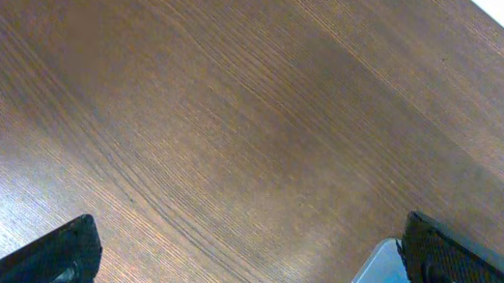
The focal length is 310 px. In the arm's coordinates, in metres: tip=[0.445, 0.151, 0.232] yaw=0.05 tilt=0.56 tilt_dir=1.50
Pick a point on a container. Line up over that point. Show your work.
Container: pixel (379, 268)
Where the gripper would land: (236, 172)
Gap right in the image ≈ 0.154 m
Gap up in the image ≈ -0.101 m
Image right, in the arm's axes = (cos(yaw), sin(yaw)) = (cos(0.05), sin(0.05)) = (0.999, 0.050)
Image up, in the arm's axes = (-sin(yaw), cos(yaw)) = (-0.050, 0.999)
Move = gap right × image right + gap up × image up = 0.154 × (0.999, 0.050) + (-0.101) × (-0.050, 0.999) = (0.159, -0.093) m
Goal = tip + move = (0.445, 0.151) + (0.159, -0.093) = (0.604, 0.058) m
Length of the move = √(0.159² + (-0.093)²) = 0.184 m
Lined up to begin with (within 0.02 m)? 0.184 ≥ 0.02, so no
